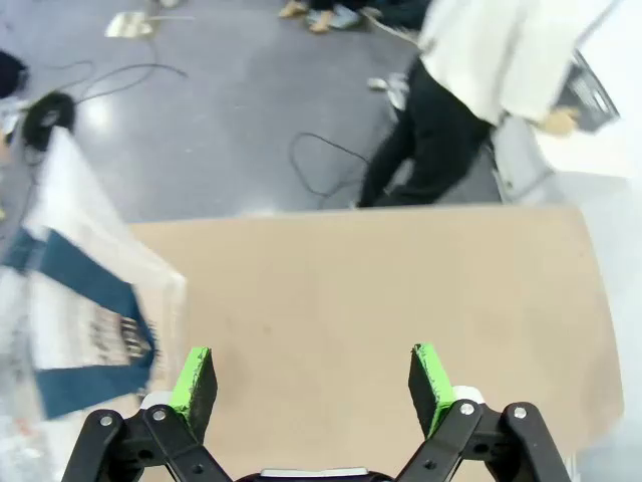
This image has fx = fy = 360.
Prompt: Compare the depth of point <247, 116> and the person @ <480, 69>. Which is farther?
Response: Probably point <247, 116>.

